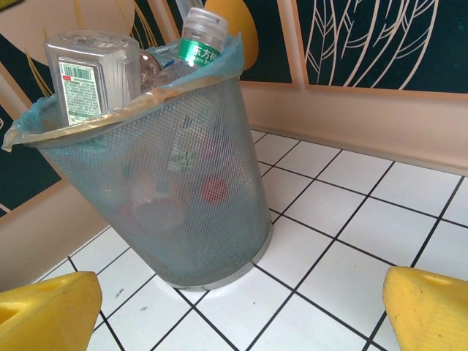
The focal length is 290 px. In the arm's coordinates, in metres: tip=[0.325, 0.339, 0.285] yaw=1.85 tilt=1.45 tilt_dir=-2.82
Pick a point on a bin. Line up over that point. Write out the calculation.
Bin: pixel (183, 183)
Spot straight below the gripper: below the image
Gap right in the image ≈ -0.077 m
Gap up in the image ≈ 0.182 m
Image right, in the arm's axes = (cos(yaw), sin(yaw)) = (cos(1.85), sin(1.85)) = (-0.276, 0.961)
Image up, in the arm's axes = (-sin(yaw), cos(yaw)) = (-0.961, -0.276)
Move = gap right · image right + gap up · image up = -0.077 · (-0.276, 0.961) + 0.182 · (-0.961, -0.276) = (-0.154, -0.124) m
Target = tip + move = (0.325, 0.339) + (-0.154, -0.124) = (0.171, 0.215) m
Length of the move = √((-0.154)² + (-0.124)²) = 0.198 m
Lined up before the move (within 0.02 m)? 0.198 ≥ 0.02, so no
